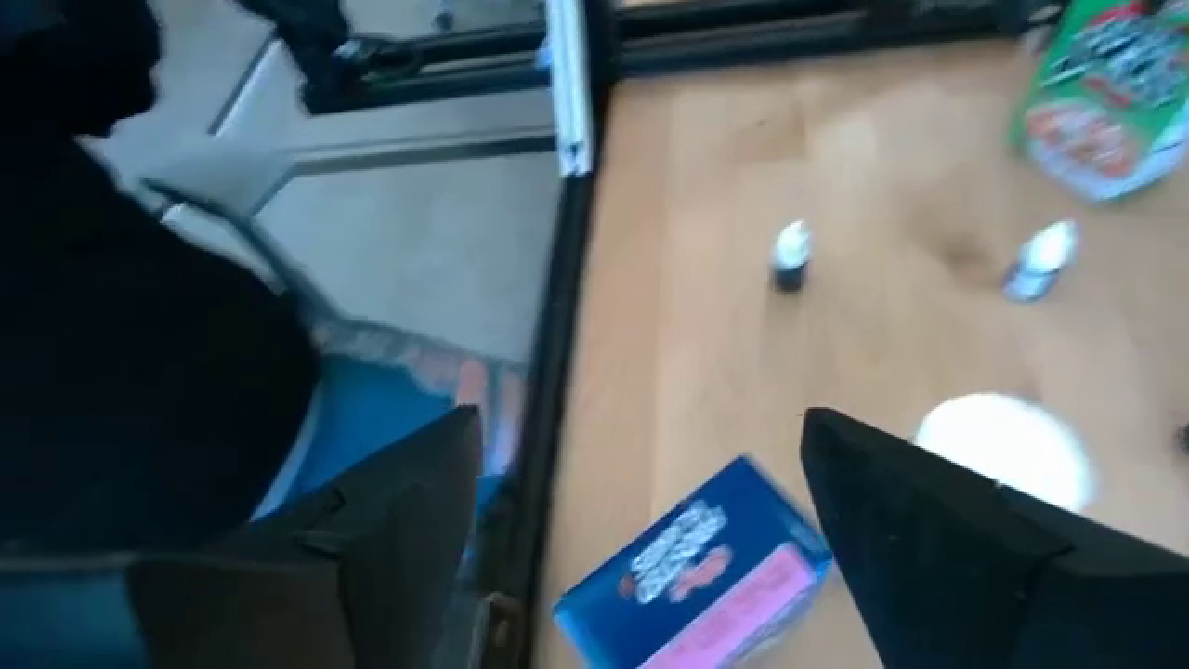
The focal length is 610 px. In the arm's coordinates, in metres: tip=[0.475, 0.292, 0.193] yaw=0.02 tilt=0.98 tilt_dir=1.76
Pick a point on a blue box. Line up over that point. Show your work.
Blue box: pixel (697, 577)
Spot straight below the gripper: (694, 544)
Offset right in the image: about 0.000 m
Offset up in the image: about -0.009 m
Image right, in the arm's axes = (cos(yaw), sin(yaw)) = (cos(0.02), sin(0.02)) = (1.000, 0.020)
Image up, in the arm's axes = (-sin(yaw), cos(yaw)) = (-0.020, 1.000)
Move = offset right * image right + offset up * image up = 0.000 * (1.000, 0.020) + (-0.009) * (-0.020, 1.000) = (0.000, -0.009) m
New position = tip + move = (0.475, 0.292) + (0.000, -0.009) = (0.475, 0.283) m
Length of the move = sqrt(0.000^2 + (-0.009)^2) = 0.009 m
Lined up already (within 0.02 m)? 0.009 < 0.02, so yes
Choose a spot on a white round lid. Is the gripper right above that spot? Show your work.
White round lid: pixel (1006, 446)
Spot straight below the gripper: (694, 544)
Offset right in the image: about 0.096 m
Offset up in the image: about 0.028 m
Image right, in the arm's axes = (cos(yaw), sin(yaw)) = (cos(0.02), sin(0.02)) = (1.000, 0.020)
Image up, in the arm's axes = (-sin(yaw), cos(yaw)) = (-0.020, 1.000)
Move = offset right * image right + offset up * image up = 0.096 * (1.000, 0.020) + 0.028 * (-0.020, 1.000) = (0.095, 0.030) m
New position = tip + move = (0.475, 0.292) + (0.095, 0.030) = (0.570, 0.322) m
Length of the move = sqrt(0.095^2 + 0.030^2) = 0.100 m
Lined up (within 0.02 m)? 0.100 >= 0.02, so no
